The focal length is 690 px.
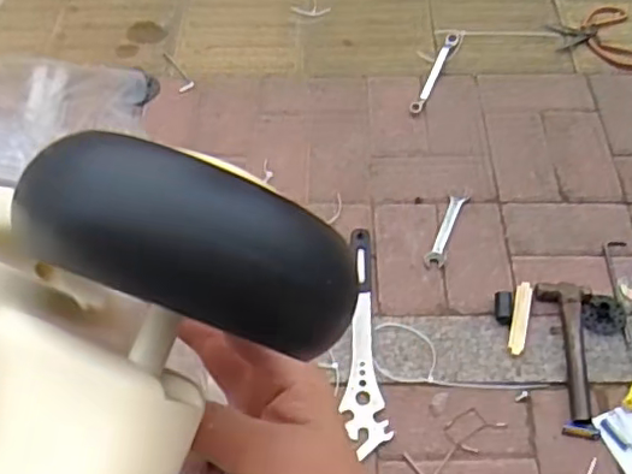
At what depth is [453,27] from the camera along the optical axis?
119.7 centimetres

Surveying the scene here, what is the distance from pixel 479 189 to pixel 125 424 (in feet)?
2.938

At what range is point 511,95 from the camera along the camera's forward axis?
1.116 metres

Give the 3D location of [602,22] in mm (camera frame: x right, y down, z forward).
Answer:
(494, -370, 1175)

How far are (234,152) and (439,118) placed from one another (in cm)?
33.6

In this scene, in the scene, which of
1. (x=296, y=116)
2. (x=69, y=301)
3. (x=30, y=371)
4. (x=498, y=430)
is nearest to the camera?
(x=30, y=371)

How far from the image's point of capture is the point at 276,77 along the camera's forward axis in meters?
1.171

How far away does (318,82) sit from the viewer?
1165 mm

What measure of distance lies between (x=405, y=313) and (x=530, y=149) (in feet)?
1.113

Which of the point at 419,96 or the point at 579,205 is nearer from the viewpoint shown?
the point at 579,205

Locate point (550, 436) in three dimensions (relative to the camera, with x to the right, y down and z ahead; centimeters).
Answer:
(29.0, 24.6, 84.5)

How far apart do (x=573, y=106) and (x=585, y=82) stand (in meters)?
0.060

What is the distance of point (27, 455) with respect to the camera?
202mm

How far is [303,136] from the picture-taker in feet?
3.603

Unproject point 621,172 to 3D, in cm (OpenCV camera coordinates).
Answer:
(46.1, -9.7, 102.9)

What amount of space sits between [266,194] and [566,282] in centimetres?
82.7

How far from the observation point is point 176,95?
1143 mm

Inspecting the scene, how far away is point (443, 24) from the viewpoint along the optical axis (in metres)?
1.204

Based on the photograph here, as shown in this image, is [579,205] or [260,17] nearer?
[579,205]

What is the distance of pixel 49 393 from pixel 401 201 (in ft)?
2.808

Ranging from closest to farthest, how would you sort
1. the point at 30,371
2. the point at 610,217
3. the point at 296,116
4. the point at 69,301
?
1. the point at 30,371
2. the point at 69,301
3. the point at 610,217
4. the point at 296,116

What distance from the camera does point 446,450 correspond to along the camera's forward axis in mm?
842

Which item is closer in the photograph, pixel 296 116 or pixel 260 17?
pixel 296 116
